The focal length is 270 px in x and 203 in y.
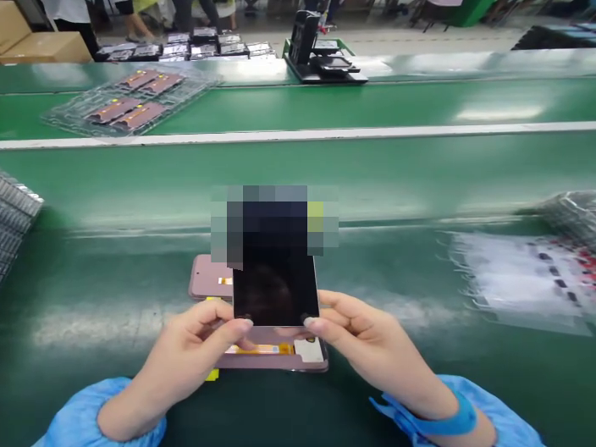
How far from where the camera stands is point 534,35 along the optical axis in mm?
2143

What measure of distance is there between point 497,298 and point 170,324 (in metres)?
0.43

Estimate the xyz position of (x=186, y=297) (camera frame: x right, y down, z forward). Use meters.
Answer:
(-0.149, 0.132, 0.345)

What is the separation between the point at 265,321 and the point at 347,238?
0.814ft

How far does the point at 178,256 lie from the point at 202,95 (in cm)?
63.9

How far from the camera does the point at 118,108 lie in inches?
22.19

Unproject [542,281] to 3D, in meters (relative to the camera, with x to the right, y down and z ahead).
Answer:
(0.322, 0.100, 0.484)

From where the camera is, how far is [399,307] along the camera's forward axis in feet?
1.35

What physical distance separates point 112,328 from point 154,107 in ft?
2.17

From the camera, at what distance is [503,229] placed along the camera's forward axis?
534 mm

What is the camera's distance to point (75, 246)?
338 mm

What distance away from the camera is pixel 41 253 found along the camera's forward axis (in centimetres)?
32.1

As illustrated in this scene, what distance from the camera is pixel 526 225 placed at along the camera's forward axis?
1.815 feet

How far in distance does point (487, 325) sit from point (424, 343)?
8.9 centimetres

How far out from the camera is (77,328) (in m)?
0.29

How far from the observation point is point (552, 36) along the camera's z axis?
7.025 ft

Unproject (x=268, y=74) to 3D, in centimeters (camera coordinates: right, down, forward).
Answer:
(-9.0, -62.9, 79.1)
